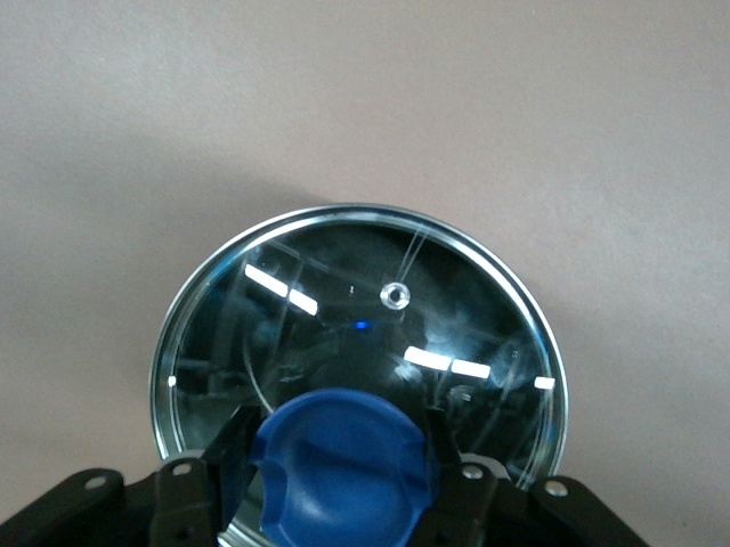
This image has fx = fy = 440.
**Question:** Need depth of the point at (400, 480) from the camera. In centimeters, please. Answer in a sentence.
**Answer:** The depth of the point at (400, 480) is 13.4 centimeters.

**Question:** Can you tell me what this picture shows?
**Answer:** A black gripper is around a blue knob in front of a round, shiny glass-like lid with a rim, against a plain beige surface.

**Question:** Is the point at (54, 377) further back in the scene than the blue knob at pixel (341, 467)?
**Answer:** yes

**Question:** How much distance separates the camera from the point at (581, 152) (centimeters)? Answer in a sentence.
**Answer:** The point at (581, 152) lies at roughly 24.3 centimeters from the camera.

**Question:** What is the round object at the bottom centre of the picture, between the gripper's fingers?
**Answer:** A blue knob

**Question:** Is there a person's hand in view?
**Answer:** No

